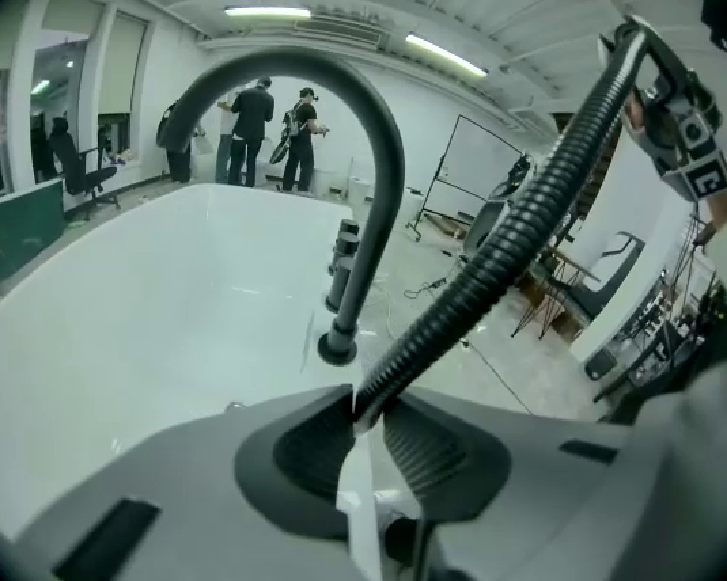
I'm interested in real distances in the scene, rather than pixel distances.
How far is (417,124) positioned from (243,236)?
372.5 cm

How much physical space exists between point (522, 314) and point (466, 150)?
206.0cm

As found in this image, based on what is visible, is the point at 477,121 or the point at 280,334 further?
the point at 477,121

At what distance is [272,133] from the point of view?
291.0 centimetres

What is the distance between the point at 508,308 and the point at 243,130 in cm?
349.1

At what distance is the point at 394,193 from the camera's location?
0.467 feet

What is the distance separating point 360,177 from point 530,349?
365.0 cm

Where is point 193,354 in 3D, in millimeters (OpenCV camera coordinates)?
(-572, 220, 564)

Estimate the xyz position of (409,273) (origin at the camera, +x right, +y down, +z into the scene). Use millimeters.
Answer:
(405, -149, 1759)

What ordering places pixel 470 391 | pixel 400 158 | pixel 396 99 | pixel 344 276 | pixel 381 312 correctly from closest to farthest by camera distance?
pixel 400 158 < pixel 344 276 < pixel 470 391 < pixel 381 312 < pixel 396 99

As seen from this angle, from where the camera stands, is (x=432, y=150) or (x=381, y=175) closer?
(x=381, y=175)

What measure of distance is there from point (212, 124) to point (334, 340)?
4.655 metres

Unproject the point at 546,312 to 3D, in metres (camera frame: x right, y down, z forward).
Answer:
(1.726, 0.223, 1.531)

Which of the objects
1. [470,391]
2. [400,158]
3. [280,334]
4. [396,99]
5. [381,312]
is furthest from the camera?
[396,99]

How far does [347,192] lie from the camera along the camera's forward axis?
335.0 centimetres

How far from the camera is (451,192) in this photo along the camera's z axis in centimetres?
366.0

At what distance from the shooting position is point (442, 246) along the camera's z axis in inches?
105.36

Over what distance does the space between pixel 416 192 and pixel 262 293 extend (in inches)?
133.13

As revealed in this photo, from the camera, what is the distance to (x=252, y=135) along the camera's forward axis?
1885 millimetres

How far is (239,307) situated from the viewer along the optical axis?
783mm

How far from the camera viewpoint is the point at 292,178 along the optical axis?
275.1 cm

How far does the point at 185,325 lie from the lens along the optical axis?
2.007ft

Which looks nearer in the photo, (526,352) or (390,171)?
(390,171)
